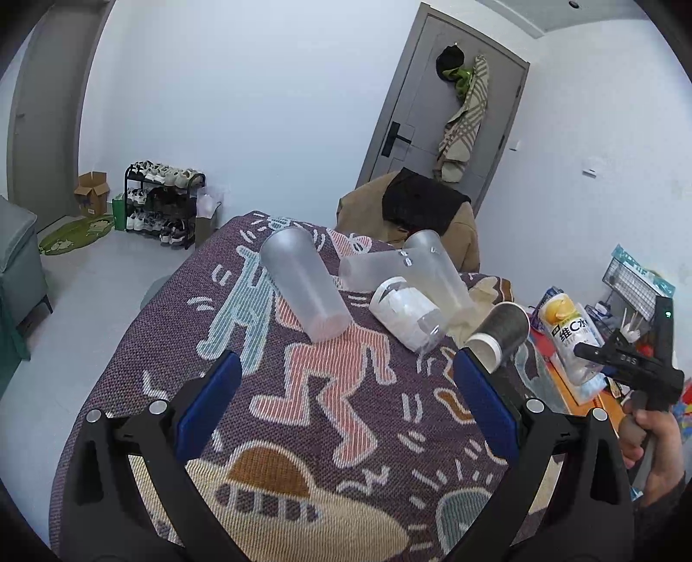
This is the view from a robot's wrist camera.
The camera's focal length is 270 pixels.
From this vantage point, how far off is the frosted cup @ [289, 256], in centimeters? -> It's 35 centimeters away.
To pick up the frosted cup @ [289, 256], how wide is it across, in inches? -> 3 inches, roughly.
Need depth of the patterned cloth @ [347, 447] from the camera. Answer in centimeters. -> About 21 centimeters from the camera.
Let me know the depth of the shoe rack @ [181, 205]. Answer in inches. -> 61 inches or so.
